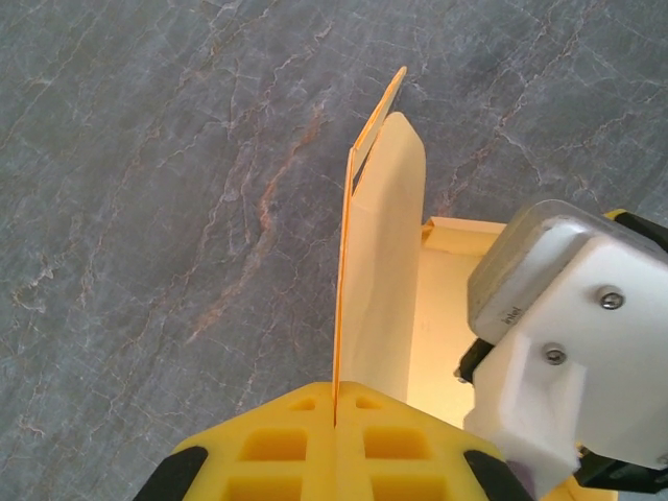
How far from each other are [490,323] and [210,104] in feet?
0.785

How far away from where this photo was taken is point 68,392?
0.286 metres

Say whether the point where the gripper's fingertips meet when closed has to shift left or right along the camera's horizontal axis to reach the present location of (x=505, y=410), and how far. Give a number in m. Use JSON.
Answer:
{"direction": "right", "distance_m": 0.040}

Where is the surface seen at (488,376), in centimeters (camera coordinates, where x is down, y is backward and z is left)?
(3.3, -10.7, -4.2)

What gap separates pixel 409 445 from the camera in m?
0.072

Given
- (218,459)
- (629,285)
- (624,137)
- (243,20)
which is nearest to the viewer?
(218,459)

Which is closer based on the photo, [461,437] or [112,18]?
[461,437]

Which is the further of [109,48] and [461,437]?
[109,48]

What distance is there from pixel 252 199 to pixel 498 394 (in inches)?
8.16

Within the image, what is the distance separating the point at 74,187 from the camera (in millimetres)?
288

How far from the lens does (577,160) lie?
0.807ft

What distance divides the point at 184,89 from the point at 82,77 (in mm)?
78

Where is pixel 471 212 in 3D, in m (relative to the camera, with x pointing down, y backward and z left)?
(-0.024, -0.254, -0.088)

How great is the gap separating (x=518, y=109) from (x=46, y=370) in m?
0.362

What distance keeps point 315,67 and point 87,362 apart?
0.256 metres

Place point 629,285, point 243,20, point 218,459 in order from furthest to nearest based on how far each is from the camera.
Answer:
1. point 243,20
2. point 629,285
3. point 218,459

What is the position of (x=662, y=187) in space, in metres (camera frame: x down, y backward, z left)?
(-0.038, -0.239, -0.196)

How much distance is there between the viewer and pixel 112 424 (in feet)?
0.923

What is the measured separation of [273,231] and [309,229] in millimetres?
24

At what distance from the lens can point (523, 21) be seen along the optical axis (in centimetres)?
25.1

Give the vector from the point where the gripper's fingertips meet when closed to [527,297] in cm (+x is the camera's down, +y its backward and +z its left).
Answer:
(-2.3, -1.0, -4.9)

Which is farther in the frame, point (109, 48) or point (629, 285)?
point (109, 48)

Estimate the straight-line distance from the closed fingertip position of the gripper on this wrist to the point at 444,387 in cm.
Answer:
17.6

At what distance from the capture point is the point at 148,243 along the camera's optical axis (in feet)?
0.920

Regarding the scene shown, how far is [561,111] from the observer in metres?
0.248

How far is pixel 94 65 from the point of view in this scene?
0.288 meters

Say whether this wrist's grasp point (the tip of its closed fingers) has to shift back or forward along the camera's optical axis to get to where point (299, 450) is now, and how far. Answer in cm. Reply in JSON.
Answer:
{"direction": "back", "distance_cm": 2.1}
